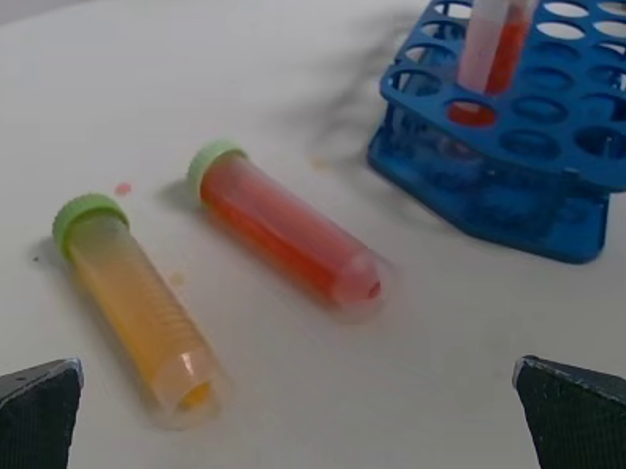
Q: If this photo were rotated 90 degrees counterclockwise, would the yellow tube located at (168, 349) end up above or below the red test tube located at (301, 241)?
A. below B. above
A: A.
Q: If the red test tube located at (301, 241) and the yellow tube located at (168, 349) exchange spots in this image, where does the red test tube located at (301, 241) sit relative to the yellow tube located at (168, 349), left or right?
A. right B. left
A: B.
